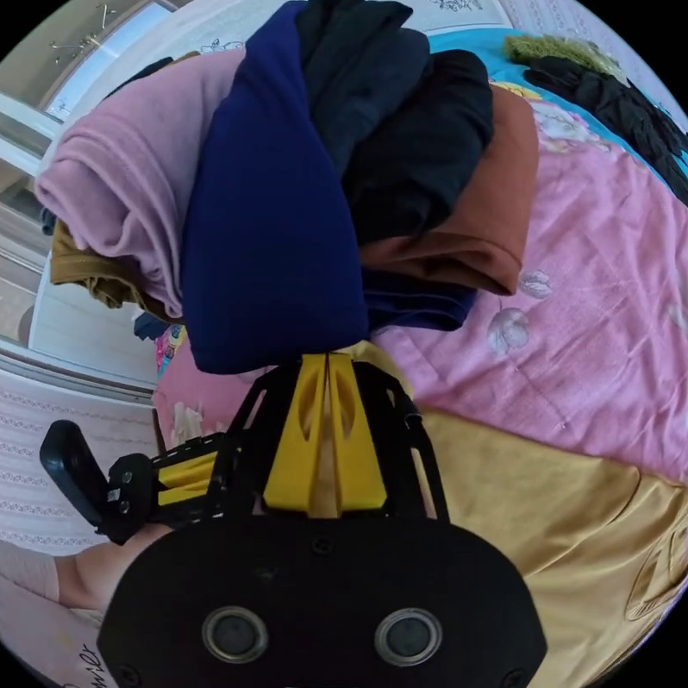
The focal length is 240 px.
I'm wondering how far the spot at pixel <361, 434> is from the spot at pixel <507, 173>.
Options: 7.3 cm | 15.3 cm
15.3 cm
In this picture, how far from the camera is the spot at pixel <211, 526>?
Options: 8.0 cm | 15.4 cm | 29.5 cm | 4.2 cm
4.2 cm
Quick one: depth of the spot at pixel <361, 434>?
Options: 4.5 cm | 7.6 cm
7.6 cm
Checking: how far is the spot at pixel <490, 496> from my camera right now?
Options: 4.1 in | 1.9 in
4.1 in
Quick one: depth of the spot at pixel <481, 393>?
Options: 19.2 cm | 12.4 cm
12.4 cm
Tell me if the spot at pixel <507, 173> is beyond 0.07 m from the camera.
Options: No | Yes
Yes
